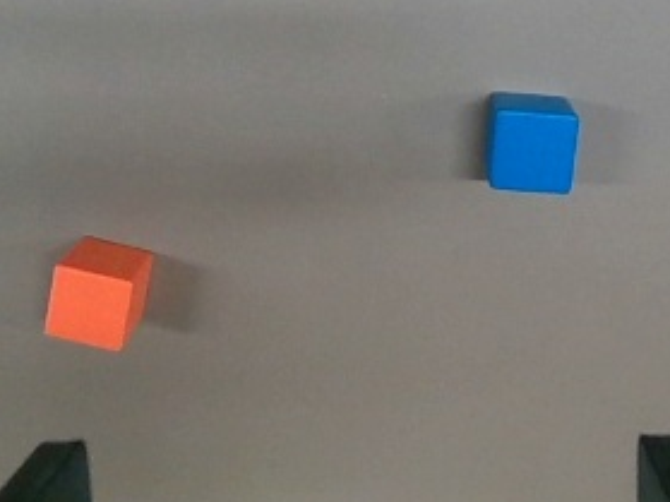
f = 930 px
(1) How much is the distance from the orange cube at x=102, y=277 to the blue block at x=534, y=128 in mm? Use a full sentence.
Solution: Between the orange cube at x=102, y=277 and the blue block at x=534, y=128, the distance is 280 mm.
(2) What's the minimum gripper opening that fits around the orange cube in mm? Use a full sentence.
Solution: A gripper closing on the orange cube needs an opening of about 57 mm.
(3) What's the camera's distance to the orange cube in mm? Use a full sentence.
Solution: The distance from the camera to the orange cube is 573 mm.
